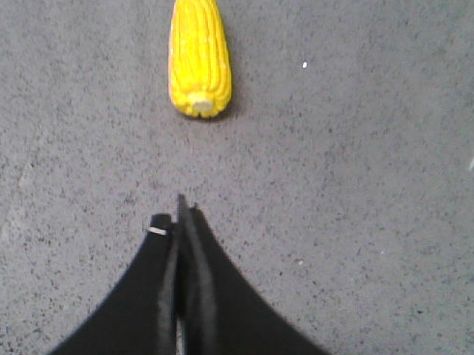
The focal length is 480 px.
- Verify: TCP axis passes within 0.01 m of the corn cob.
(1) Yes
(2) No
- (2) No
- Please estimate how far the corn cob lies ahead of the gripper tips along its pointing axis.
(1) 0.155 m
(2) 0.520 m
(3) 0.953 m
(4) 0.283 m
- (4) 0.283 m
